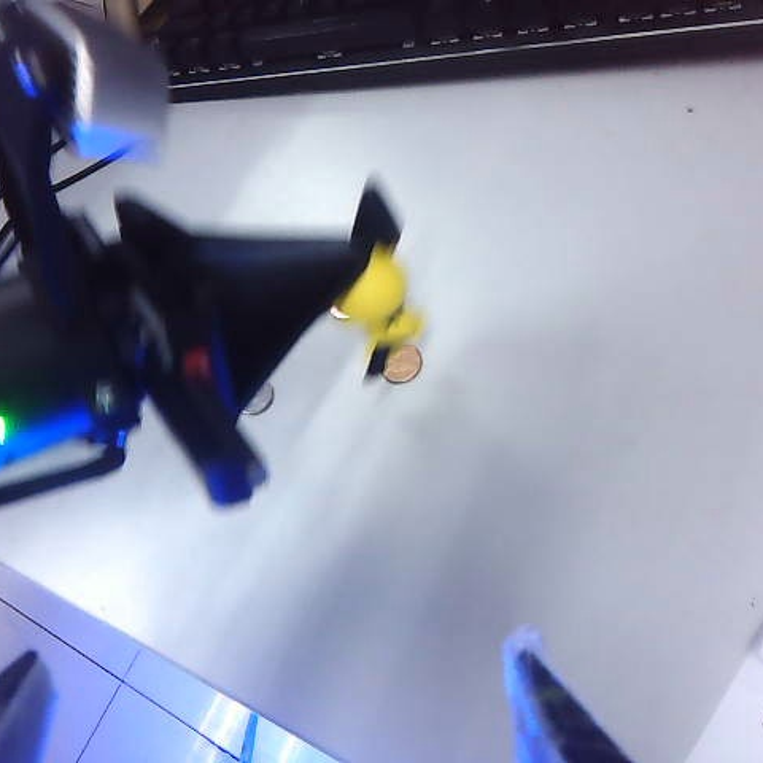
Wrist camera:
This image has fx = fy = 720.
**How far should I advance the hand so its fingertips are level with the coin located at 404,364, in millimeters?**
That'd be 224mm.

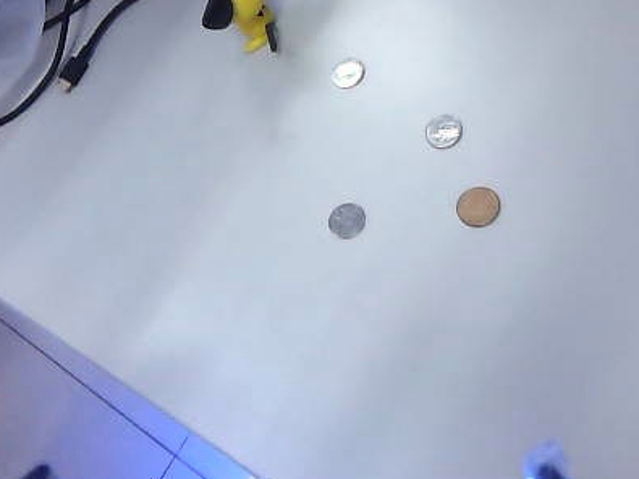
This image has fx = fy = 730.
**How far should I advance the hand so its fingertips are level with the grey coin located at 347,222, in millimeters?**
That'd be 236mm.

